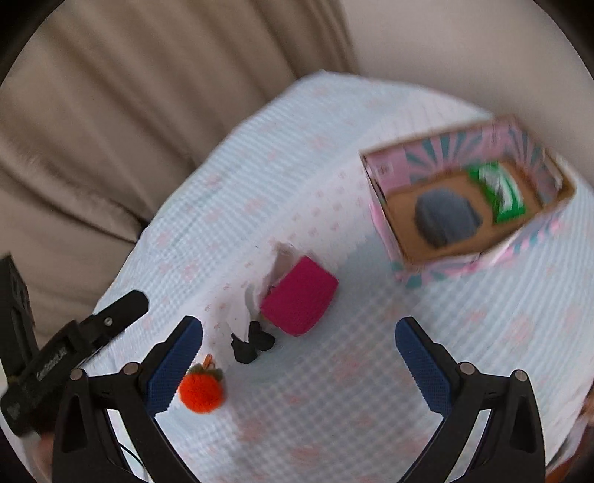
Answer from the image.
How big is the depth gap between the spot at (217, 315) and the spot at (301, 407), in millimetres? Digits only. 110
How big is the depth gap between the spot at (149, 181) and the spot at (476, 202), in millimetres? Digits only. 356
How big is the depth gap between the spot at (293, 75) and the spot at (424, 385), in millimetres? Digits only. 589
